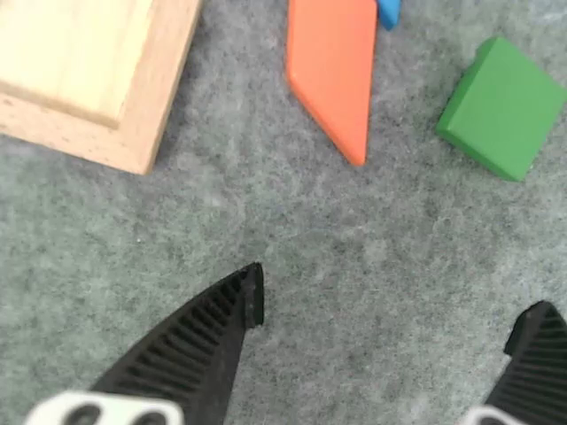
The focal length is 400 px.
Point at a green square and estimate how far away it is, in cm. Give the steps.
Pixel: (505, 106)
Endpoints: (474, 159), (531, 61)
Size in pixels = sqrt((531 - 474)^2 + (159 - 61)^2) = 113 px
Real size: about 3.6 cm
Depth = focal length * real size / size in pixels = 400 * 3.6 / 113 = 12.7 cm
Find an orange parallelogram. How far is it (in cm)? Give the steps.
Pixel: (336, 62)
Endpoints: (288, 81), (371, 82)
Size in pixels = sqrt((371 - 288)^2 + (82 - 81)^2) = 83 px
Real size: about 2.6 cm
Depth = focal length * real size / size in pixels = 400 * 2.6 / 83 = 12.5 cm
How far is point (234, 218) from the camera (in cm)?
12.6
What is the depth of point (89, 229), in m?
0.117
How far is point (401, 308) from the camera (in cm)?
14.5
